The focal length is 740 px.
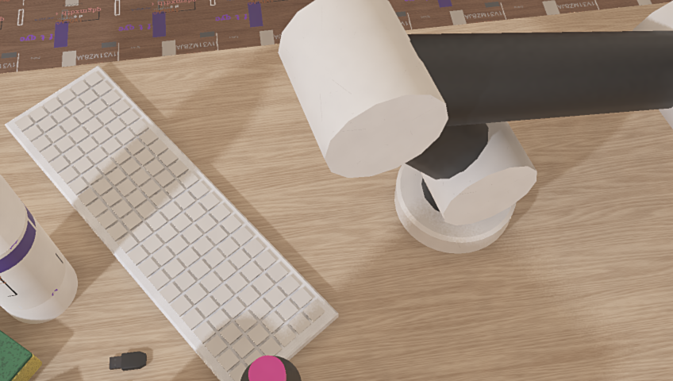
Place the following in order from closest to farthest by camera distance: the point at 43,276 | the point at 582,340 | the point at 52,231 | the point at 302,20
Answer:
the point at 302,20 < the point at 43,276 < the point at 582,340 < the point at 52,231

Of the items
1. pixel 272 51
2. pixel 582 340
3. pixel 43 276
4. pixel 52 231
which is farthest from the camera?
pixel 272 51

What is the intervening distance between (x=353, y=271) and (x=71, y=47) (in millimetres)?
1266

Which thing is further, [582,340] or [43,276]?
[582,340]

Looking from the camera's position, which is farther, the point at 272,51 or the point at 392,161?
the point at 272,51

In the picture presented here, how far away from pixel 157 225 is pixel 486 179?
35.2 centimetres

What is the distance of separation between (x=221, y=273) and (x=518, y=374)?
31.5 centimetres

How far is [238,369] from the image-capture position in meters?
0.716

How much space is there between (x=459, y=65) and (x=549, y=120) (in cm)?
34.7

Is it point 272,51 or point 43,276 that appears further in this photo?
point 272,51

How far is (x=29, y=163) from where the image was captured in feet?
2.795

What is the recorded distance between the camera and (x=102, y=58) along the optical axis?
176.2 centimetres

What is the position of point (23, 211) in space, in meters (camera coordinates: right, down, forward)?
(-0.273, 0.018, 0.646)

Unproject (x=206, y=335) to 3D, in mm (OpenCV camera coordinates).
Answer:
(-128, 143, 733)

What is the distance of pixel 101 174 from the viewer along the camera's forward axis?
828mm

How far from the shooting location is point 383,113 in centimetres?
51.9

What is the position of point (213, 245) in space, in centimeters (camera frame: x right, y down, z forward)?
(-13.0, 5.8, 78.1)

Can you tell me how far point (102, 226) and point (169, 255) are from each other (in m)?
0.084

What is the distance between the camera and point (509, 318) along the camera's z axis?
29.88 inches

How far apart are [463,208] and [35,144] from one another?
1.606 ft

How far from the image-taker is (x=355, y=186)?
2.742 ft

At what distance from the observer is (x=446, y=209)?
27.58 inches

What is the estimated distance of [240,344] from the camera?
728mm
